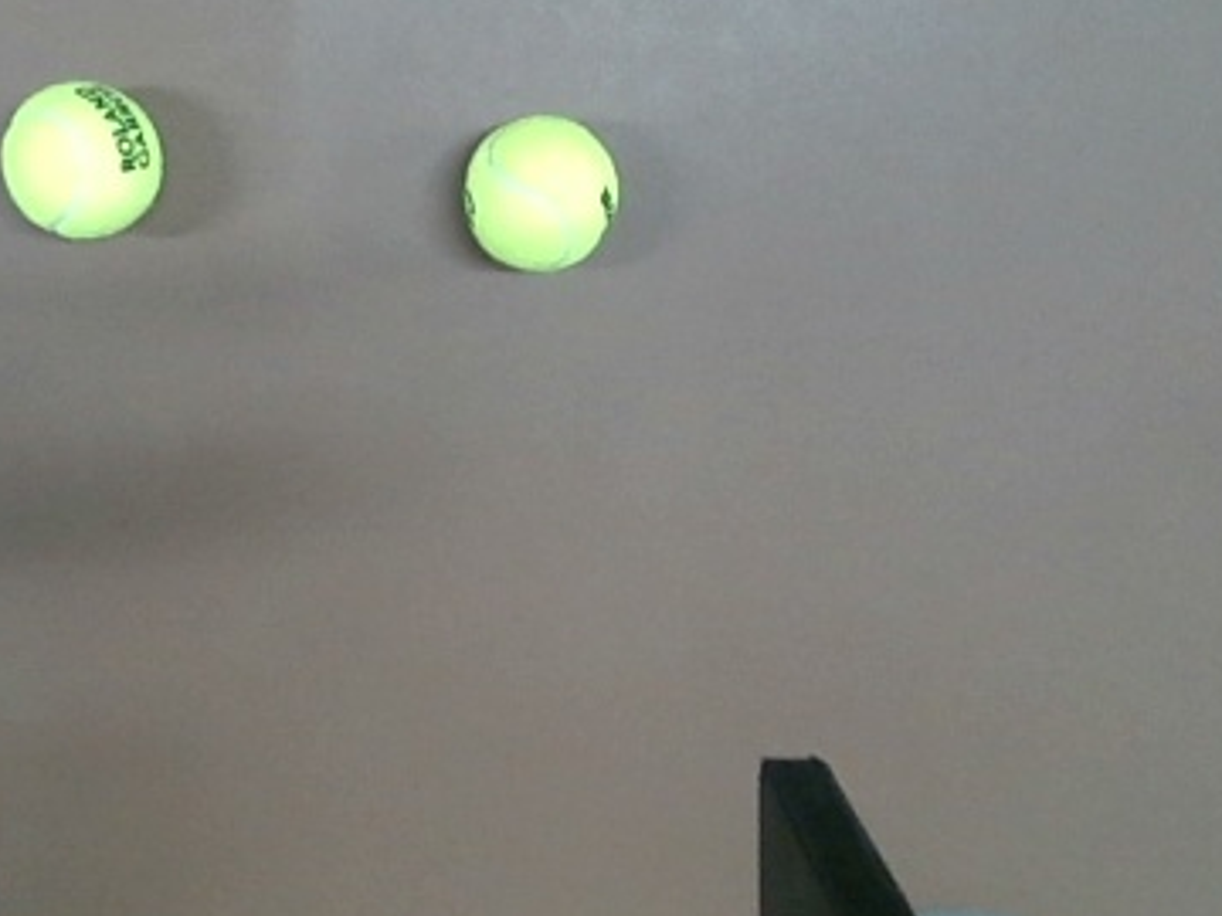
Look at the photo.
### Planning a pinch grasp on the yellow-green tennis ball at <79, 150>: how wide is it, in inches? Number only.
2.6

